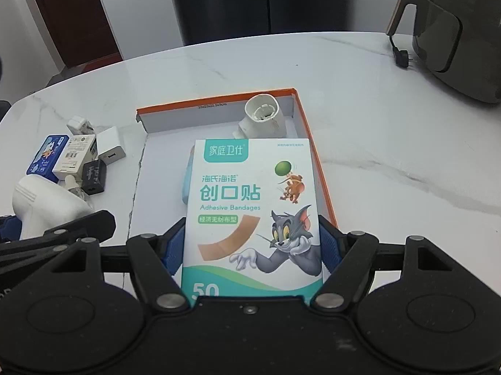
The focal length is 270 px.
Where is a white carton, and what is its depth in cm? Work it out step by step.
Pixel: (251, 241)
Edge pixels: (186, 220), (318, 220)
Apparent size = 318 - 186 = 132 px
True size ~ 6.2 cm
Depth = focal length * true size / apparent size = 270 * 6.2 / 132 = 12.7 cm
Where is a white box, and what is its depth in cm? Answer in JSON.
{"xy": [79, 150], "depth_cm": 36.7}
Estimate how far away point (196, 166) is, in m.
0.140
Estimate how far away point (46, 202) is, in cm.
12.9
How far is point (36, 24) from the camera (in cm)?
160.1
